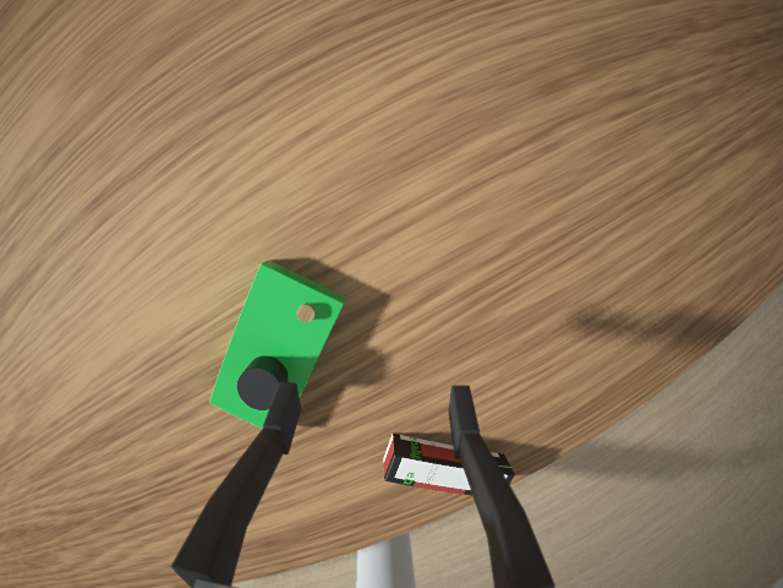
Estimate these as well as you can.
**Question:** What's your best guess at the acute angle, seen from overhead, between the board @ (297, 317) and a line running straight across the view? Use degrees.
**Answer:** Approx. 64 degrees

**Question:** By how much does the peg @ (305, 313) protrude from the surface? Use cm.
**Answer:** Approx. 0.6 centimeters

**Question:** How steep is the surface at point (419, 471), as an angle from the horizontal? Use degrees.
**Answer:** Approx. 0 degrees

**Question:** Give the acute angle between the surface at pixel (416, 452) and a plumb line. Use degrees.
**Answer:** Approx. 1 degree

